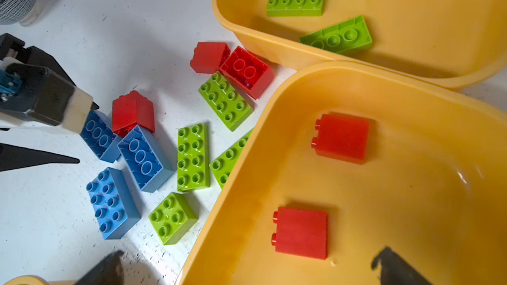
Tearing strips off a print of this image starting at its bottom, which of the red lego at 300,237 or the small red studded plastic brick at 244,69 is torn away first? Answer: the red lego
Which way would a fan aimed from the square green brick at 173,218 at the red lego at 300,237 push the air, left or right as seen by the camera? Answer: right
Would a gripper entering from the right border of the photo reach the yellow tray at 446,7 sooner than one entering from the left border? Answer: yes
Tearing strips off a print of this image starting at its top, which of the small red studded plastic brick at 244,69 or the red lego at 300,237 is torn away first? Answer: the small red studded plastic brick
